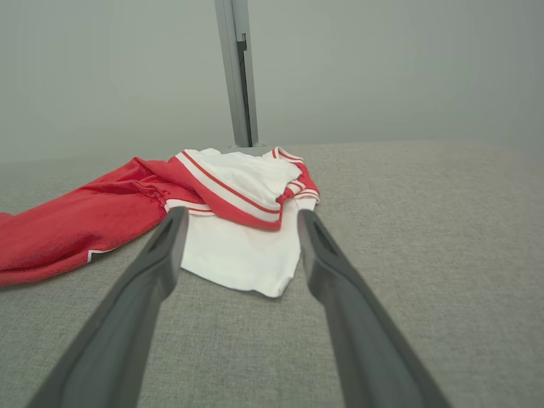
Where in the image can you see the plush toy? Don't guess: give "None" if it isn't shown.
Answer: None
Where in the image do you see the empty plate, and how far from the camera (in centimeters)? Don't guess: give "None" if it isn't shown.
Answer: None
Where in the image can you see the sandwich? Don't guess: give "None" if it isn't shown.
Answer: None
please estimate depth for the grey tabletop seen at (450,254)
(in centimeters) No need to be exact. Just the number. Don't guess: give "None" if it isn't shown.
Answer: 23
